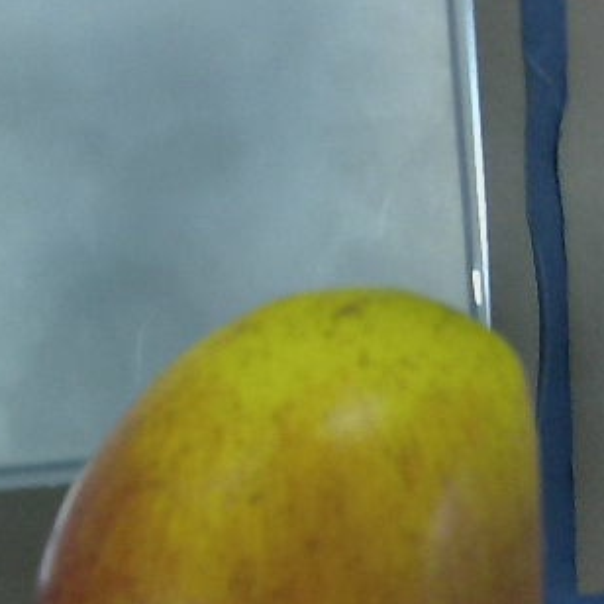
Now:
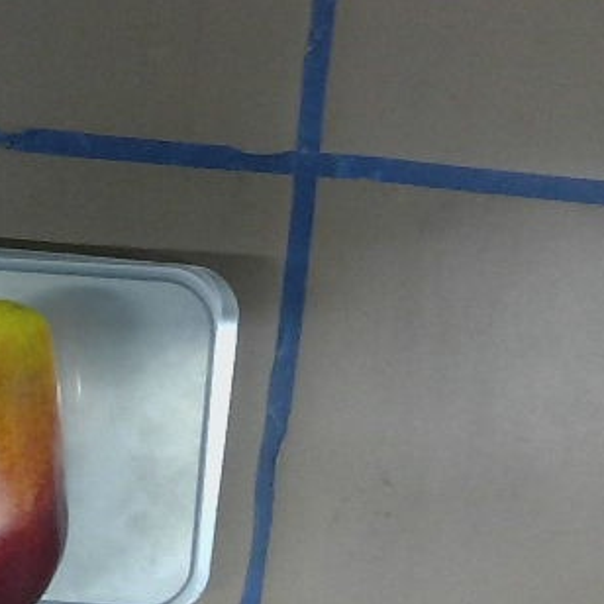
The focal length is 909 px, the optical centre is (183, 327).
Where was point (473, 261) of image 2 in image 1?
out of view
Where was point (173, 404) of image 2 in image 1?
[390, 10]
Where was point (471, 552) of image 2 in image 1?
out of view
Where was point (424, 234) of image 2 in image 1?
out of view
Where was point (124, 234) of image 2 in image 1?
out of view
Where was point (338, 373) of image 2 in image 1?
out of view
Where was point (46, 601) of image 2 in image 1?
hidden
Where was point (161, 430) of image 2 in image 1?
[375, 65]
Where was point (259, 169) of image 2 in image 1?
out of view
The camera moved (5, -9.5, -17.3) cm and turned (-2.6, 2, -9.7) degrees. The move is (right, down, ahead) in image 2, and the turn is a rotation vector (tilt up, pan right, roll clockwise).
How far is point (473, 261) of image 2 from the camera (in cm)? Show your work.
In image 1: out of view, so can't triangulate
Depth by eye ≈ 38.0 cm
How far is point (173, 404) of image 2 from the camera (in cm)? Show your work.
In image 1: (390, 10)
Lens distortion: small
Without the rotation = (390, 10) rotated by (2.6, -2, 9.7) degrees = (414, 3)
Shift in y = 3 − 404 = -401 px
Pixels from centre = 3 − 327 = -324 px
Depth = (focal length × move down − pixels from centre × move ahead) / shift = (909 × (-9.5) − (-324) × (-17.3)) / (-401) = (-8635.5 − 5605.2) / (-401) = -14240.7 / (-401) = 35.5 cm
